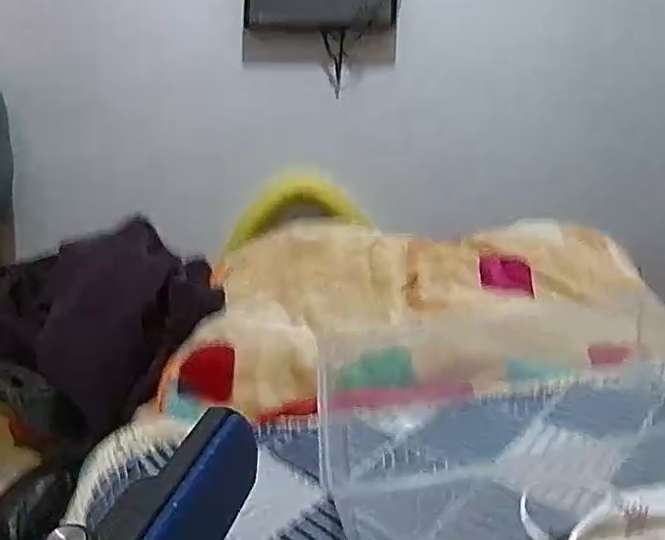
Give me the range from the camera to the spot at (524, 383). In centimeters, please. 45.1 cm
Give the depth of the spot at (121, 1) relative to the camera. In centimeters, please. 148.0 cm
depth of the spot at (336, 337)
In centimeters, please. 42.7 cm
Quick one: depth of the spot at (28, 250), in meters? 1.706 m
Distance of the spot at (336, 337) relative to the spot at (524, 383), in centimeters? 15.3 cm
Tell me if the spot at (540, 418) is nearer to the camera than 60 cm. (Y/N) Y
